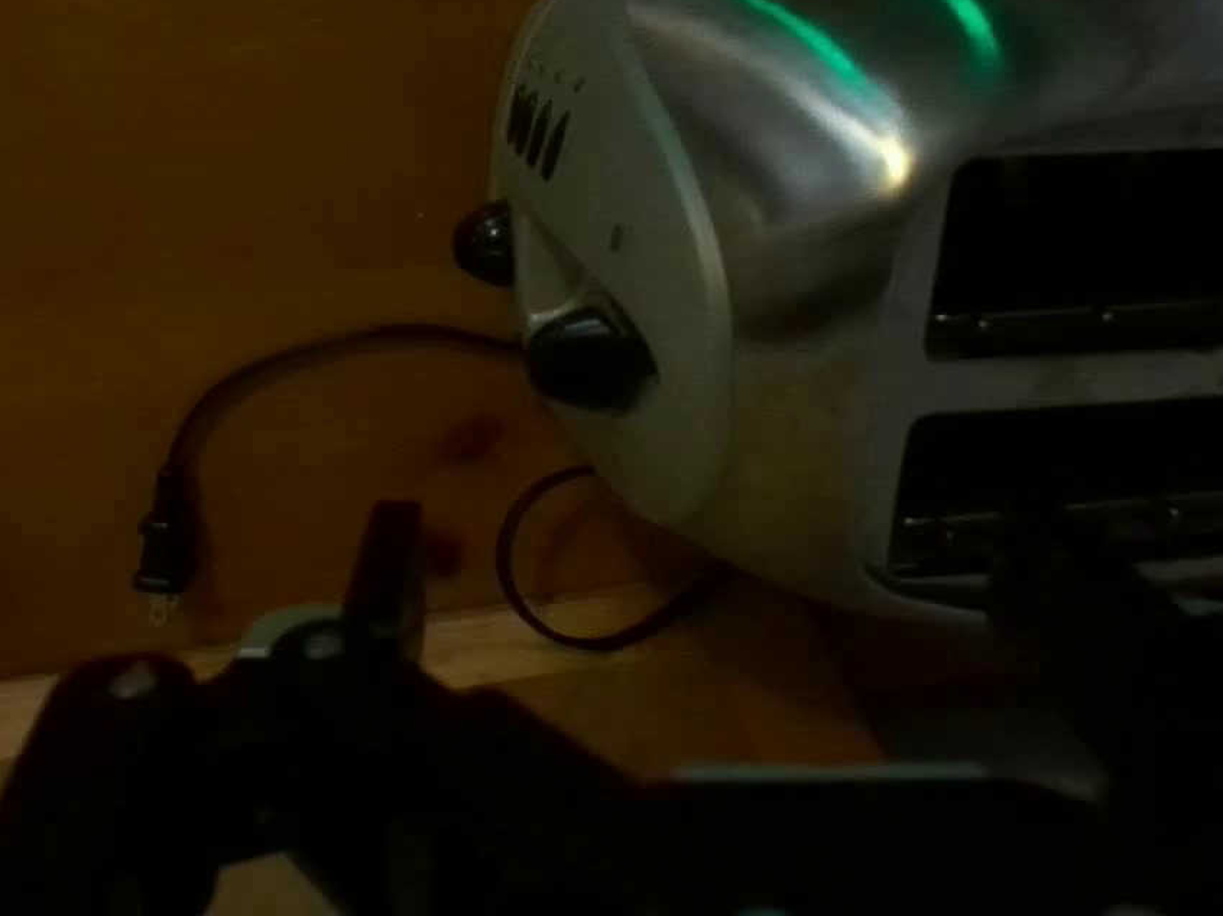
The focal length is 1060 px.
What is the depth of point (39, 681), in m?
0.42
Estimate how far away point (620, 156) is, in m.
0.22
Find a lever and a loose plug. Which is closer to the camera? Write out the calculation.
Lever: at (591, 356), depth ≈ 21.3 cm
Loose plug: at (166, 551), depth ≈ 38.6 cm
Depths: 21.3 < 38.6
Answer: lever
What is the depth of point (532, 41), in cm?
28.9
